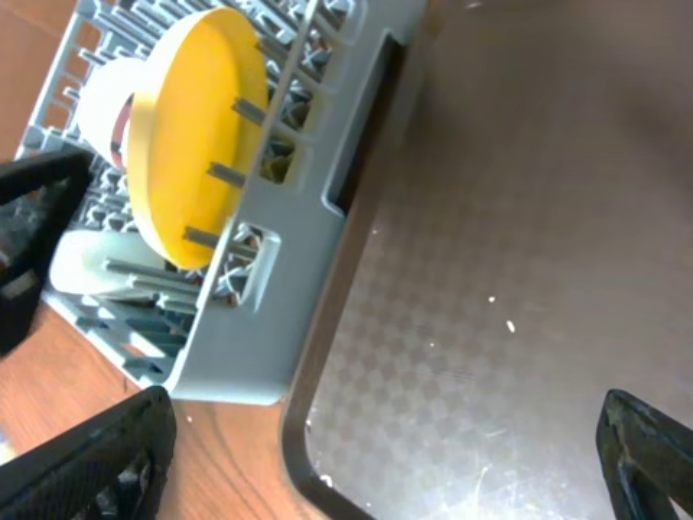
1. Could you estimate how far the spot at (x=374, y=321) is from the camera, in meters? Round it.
0.35 m from the camera.
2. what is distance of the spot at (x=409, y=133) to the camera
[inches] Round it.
Around 14 in.
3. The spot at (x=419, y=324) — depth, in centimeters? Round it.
The camera is 32 cm from the spot at (x=419, y=324).
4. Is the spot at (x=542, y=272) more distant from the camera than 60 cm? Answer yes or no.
no
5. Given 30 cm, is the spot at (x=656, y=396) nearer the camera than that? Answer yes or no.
yes
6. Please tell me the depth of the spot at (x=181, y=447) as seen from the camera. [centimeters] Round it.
It's 45 cm away.
